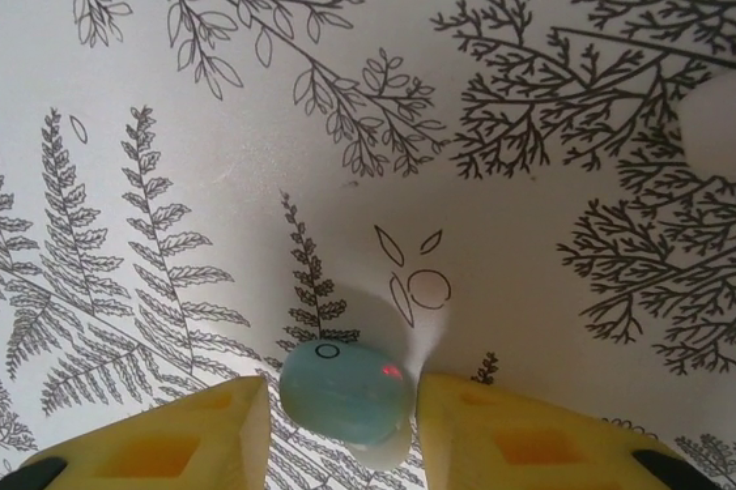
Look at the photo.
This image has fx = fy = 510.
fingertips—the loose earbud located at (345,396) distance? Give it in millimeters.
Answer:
11
